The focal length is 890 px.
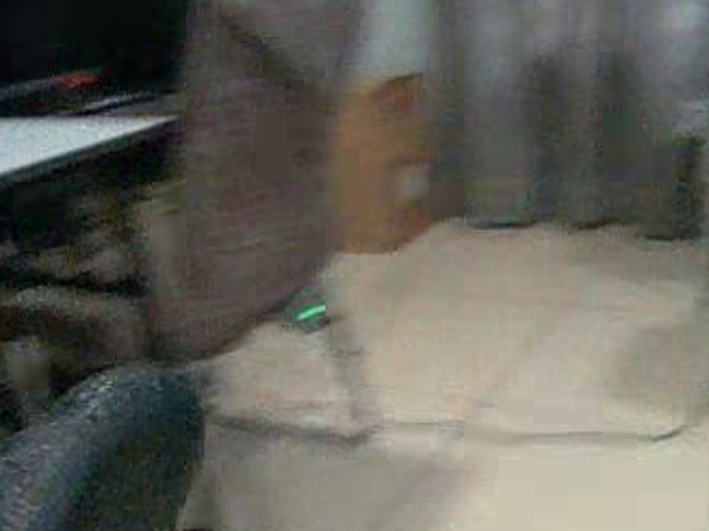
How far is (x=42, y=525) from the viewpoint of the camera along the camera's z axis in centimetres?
6.6

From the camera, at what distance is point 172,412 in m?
0.09

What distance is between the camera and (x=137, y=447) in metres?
0.08

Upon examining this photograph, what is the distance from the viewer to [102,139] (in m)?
1.03

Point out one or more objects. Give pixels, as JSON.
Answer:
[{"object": "curtain", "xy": [612, 7]}]

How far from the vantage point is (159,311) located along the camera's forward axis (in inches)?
44.13

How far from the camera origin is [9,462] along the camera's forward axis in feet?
0.24

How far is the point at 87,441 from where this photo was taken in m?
0.08

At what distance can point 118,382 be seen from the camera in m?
0.09
